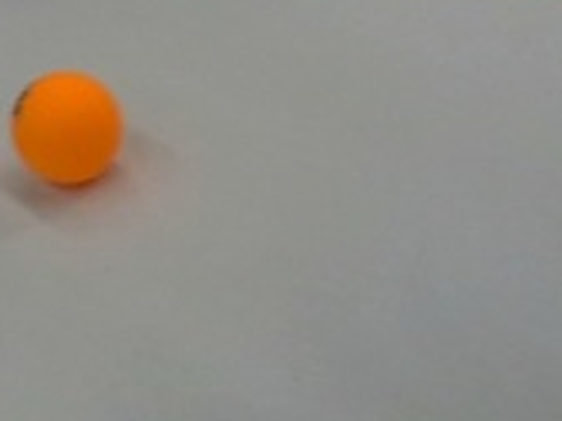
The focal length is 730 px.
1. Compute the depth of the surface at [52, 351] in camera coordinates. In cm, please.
Around 20.4 centimetres.
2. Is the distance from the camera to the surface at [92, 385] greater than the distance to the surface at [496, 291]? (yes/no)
no
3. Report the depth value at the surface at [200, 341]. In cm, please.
I'd estimate 21.0 centimetres.
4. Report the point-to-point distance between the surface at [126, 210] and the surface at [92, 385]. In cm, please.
Somewhere around 7.6 centimetres.
